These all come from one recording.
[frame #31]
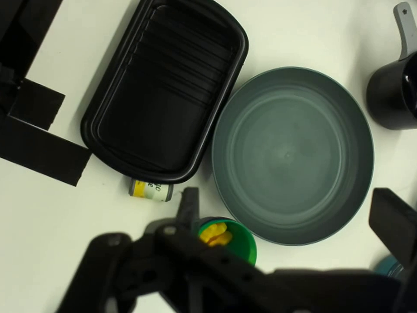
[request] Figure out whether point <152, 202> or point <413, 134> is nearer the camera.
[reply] point <152, 202>
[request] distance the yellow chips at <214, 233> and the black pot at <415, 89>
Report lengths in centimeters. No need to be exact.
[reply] 43 centimetres
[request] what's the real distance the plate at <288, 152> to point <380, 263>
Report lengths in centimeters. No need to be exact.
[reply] 24 centimetres
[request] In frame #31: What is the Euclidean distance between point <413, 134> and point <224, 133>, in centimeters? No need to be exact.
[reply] 34 centimetres
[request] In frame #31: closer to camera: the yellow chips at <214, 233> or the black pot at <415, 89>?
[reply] the yellow chips
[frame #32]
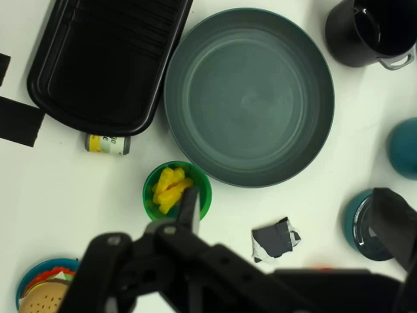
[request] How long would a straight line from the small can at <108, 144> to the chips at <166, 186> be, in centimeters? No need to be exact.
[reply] 9 centimetres
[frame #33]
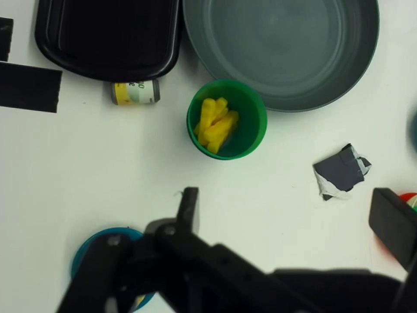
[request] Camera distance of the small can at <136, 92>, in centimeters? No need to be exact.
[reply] 36 centimetres
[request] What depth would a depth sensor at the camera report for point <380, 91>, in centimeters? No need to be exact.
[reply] 43 centimetres
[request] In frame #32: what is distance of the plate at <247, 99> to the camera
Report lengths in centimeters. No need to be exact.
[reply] 47 centimetres
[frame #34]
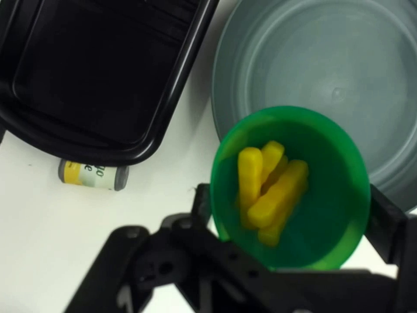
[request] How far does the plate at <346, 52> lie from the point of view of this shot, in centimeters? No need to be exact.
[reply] 30 centimetres
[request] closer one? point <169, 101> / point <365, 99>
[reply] point <169, 101>
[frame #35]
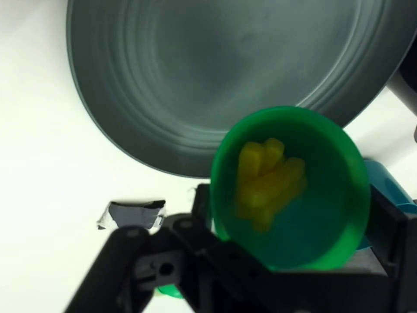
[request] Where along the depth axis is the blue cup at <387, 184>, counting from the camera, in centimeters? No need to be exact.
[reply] 40 centimetres
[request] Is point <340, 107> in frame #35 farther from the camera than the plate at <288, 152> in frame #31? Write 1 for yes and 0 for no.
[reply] 0
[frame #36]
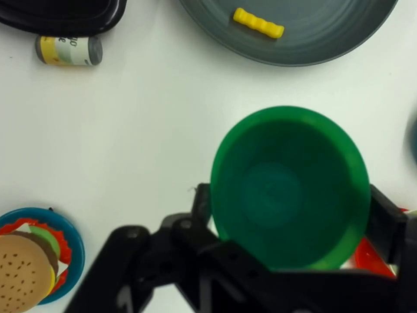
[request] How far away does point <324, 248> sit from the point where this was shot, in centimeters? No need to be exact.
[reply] 15 centimetres
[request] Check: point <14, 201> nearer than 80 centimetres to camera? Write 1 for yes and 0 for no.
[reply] 1
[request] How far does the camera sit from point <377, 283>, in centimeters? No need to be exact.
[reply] 9 centimetres
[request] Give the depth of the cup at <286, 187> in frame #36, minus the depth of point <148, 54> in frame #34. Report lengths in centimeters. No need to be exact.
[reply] -11 centimetres
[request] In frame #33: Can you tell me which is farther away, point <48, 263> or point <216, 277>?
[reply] point <48, 263>
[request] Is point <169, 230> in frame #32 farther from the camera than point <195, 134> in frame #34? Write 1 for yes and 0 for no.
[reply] 0
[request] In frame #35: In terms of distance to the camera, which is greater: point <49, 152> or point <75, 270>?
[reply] point <75, 270>
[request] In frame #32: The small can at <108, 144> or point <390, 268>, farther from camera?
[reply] point <390, 268>
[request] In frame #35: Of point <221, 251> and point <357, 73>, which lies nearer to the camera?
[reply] point <221, 251>
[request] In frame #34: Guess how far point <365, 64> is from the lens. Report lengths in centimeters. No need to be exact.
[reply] 31 centimetres
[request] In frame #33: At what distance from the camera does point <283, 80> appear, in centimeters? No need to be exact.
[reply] 41 centimetres
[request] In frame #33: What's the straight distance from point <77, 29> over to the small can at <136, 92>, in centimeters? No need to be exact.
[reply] 10 centimetres
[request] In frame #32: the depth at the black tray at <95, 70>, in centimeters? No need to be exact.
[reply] 43 centimetres
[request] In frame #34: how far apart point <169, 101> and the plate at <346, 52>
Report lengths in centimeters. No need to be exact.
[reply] 18 centimetres
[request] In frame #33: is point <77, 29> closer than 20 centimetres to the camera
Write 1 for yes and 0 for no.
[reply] 0
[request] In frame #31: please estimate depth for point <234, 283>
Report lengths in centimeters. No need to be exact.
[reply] 8 centimetres
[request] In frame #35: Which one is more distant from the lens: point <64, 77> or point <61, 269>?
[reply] point <61, 269>
